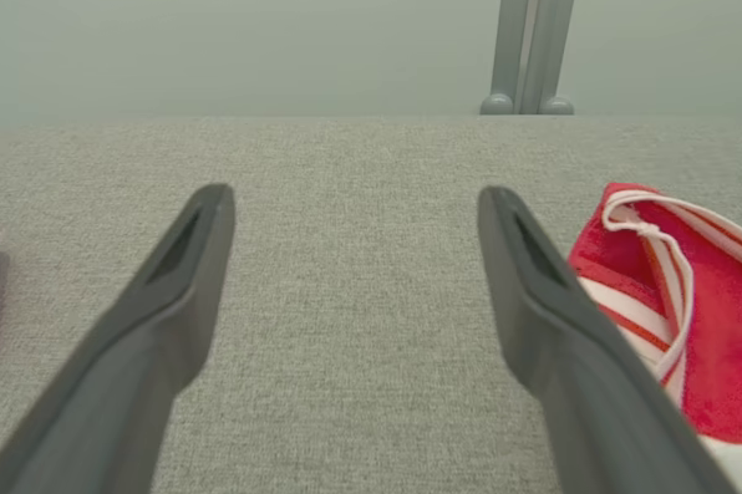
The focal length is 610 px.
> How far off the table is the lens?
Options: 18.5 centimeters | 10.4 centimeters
18.5 centimeters
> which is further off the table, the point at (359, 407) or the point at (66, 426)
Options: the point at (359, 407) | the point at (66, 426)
the point at (66, 426)
